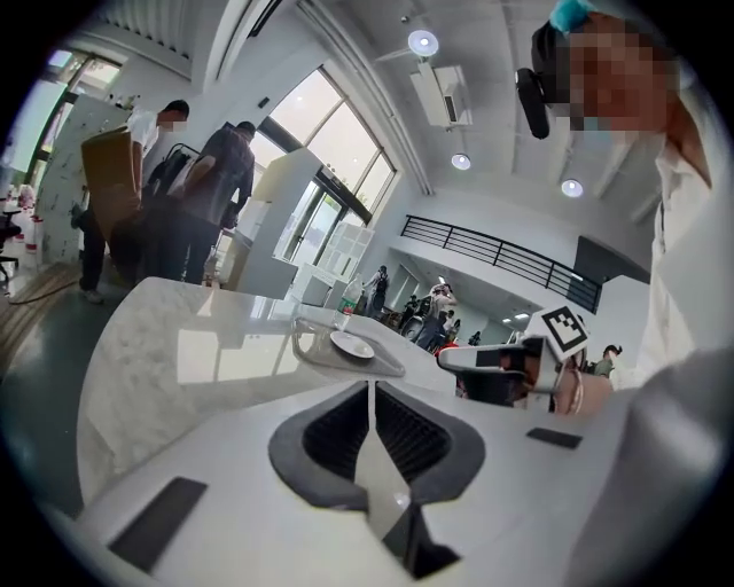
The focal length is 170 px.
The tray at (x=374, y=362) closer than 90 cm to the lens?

Yes

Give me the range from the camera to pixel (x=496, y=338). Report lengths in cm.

About 594.9 cm

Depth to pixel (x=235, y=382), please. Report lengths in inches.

About 8.2 in

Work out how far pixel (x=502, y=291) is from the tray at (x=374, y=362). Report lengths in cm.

About 502.9 cm

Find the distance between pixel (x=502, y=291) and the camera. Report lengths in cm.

About 401.3 cm

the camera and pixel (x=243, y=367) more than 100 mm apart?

Yes

